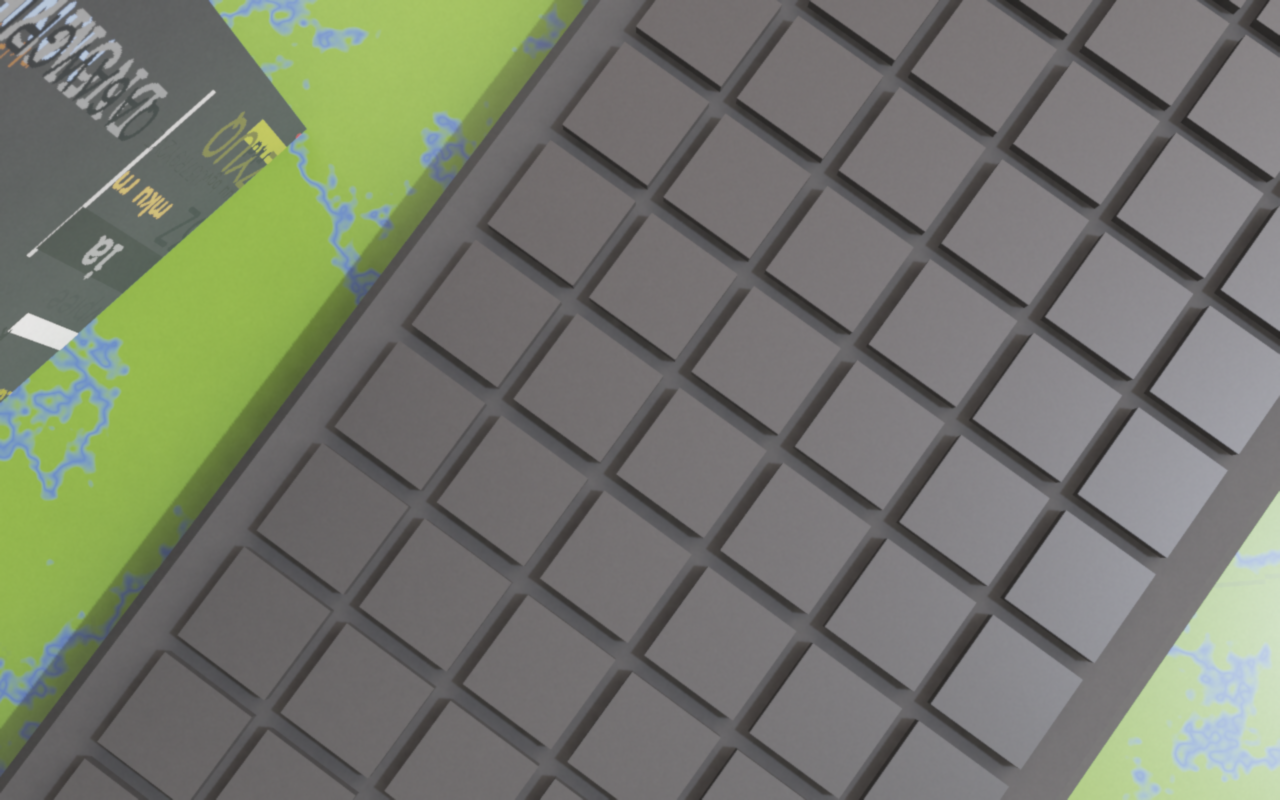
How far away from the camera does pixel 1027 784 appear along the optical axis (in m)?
0.230

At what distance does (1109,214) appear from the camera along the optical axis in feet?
0.782

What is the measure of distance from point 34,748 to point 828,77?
0.155 metres

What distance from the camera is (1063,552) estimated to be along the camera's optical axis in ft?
0.756

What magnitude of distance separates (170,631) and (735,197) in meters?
0.106

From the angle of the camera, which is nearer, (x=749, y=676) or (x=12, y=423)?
(x=749, y=676)

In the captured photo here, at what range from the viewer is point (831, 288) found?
0.768ft

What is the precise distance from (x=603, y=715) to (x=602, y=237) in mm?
71

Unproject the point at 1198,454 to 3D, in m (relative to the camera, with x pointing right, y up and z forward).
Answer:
(0.083, -0.008, 0.232)

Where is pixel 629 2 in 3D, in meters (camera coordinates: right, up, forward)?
(-0.002, 0.062, 0.242)

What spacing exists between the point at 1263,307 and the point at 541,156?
4.37 inches

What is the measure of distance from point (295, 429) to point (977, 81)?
0.381ft

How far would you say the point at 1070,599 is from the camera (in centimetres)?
23.0

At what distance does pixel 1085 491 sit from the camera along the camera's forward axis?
23.1cm

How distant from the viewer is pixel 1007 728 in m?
0.228

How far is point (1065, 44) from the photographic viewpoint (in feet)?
0.791

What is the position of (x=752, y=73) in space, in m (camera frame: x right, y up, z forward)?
(0.017, 0.050, 0.241)

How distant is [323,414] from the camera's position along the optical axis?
0.771ft

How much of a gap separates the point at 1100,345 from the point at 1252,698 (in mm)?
63
